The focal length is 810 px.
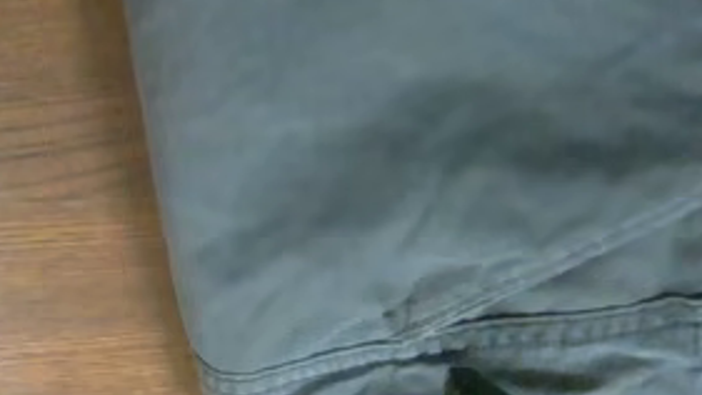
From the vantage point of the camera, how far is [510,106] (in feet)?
0.79

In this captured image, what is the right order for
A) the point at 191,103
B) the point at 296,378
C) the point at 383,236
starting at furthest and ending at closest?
the point at 296,378 → the point at 383,236 → the point at 191,103

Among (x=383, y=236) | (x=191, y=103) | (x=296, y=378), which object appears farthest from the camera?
(x=296, y=378)

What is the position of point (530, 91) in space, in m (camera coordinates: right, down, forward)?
(0.050, -0.031, 0.240)

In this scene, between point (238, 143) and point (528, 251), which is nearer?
point (238, 143)

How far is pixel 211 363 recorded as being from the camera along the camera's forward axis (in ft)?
0.86

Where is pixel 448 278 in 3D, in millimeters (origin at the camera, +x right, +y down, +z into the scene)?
(28, 24, 255)

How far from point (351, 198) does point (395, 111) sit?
28 millimetres

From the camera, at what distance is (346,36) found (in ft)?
0.74

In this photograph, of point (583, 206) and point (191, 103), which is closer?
point (191, 103)

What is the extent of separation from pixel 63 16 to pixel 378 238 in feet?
0.39

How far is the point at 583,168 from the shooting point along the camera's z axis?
0.815 feet

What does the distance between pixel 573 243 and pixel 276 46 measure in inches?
4.17

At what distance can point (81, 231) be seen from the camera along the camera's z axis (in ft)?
0.88

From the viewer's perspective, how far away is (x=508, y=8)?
233 millimetres

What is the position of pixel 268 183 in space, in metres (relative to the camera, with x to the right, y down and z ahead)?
(-0.024, -0.004, 0.235)

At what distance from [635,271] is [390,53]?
107 millimetres

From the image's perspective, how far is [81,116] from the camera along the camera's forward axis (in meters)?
0.25

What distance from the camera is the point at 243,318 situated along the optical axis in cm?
25.2

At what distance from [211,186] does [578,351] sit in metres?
0.13

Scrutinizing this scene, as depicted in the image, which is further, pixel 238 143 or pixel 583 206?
pixel 583 206

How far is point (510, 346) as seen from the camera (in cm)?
27.8

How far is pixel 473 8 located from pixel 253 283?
0.10m
